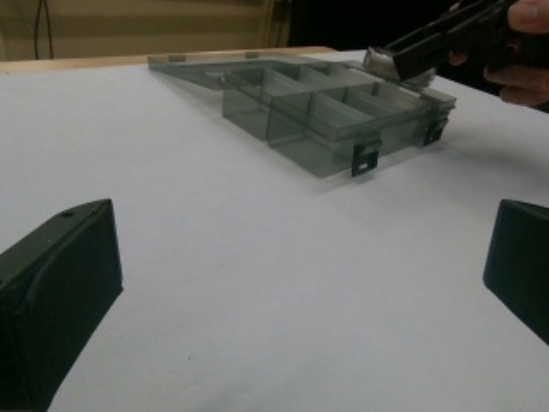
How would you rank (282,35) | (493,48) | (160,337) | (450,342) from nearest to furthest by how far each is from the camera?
(160,337), (450,342), (493,48), (282,35)

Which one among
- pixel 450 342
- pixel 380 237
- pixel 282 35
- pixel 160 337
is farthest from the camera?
pixel 282 35

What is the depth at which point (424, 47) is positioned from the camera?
29.8 cm

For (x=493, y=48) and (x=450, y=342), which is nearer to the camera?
(x=450, y=342)

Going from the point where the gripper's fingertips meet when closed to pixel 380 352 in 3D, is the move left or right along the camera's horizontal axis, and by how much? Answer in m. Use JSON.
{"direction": "right", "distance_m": 0.039}

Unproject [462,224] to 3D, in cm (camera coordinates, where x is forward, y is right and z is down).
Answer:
(25.9, 12.9, 1.2)

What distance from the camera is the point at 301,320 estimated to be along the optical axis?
169mm

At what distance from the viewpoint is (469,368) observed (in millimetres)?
164

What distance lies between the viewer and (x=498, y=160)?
1.192 ft

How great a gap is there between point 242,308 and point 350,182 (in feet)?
0.48

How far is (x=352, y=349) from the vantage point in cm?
16.1

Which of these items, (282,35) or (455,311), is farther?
(282,35)

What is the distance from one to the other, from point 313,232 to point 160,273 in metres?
0.09

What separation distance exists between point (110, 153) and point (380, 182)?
0.20m

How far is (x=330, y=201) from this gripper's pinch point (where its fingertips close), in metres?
0.14

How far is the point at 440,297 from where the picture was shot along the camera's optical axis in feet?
0.64

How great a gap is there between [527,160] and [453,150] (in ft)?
0.26

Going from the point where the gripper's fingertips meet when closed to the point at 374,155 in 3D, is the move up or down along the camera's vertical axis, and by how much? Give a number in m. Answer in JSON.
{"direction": "up", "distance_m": 0.045}

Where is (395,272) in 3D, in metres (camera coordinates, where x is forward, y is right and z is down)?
(0.207, 0.066, 0.036)

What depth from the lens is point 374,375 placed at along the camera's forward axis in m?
0.15

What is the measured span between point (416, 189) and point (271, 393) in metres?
0.20

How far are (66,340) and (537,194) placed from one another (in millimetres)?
357

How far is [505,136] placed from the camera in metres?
0.42

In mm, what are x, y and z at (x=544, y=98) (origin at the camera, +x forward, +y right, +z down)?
(326, 232, -92)

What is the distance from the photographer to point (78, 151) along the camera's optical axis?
250mm

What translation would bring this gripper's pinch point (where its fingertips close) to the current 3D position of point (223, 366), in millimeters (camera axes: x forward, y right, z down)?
(31, -26, 56)

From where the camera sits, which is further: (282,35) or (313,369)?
(282,35)
